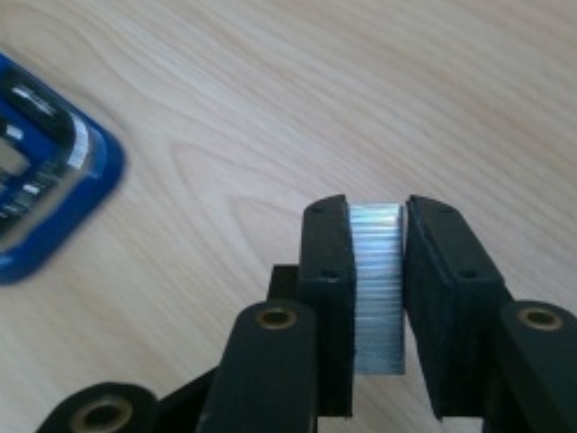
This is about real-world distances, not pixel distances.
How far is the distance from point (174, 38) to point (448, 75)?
0.319 feet

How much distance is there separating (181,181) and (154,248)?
2.3 cm

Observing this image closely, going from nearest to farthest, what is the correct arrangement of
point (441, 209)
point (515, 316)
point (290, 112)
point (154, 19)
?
1. point (515, 316)
2. point (441, 209)
3. point (290, 112)
4. point (154, 19)

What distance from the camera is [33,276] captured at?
157mm

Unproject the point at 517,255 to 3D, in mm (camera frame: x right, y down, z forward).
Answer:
(66, 11, 140)

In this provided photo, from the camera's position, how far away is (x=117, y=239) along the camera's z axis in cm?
15.8

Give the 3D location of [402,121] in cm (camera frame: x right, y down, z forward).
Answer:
(3.7, -3.1, 16.0)

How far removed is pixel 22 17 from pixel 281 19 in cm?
9.8

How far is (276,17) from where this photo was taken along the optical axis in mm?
181

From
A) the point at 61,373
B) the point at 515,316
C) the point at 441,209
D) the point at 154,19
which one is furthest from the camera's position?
the point at 154,19

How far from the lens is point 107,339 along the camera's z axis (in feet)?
0.485

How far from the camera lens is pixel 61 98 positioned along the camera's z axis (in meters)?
0.164

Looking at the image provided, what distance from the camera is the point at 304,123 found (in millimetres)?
164

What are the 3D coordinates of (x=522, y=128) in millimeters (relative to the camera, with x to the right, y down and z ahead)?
(75, -28, 154)

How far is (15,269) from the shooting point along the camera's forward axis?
15.2 cm

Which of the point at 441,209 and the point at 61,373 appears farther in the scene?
the point at 61,373

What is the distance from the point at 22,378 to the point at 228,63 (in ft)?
0.378

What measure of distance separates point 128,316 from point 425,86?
117mm

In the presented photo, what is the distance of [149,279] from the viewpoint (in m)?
0.153

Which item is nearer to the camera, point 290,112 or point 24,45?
point 290,112

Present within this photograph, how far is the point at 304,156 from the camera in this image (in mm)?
160

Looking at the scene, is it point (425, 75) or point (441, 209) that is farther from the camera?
point (425, 75)

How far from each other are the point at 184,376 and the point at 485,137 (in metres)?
0.114
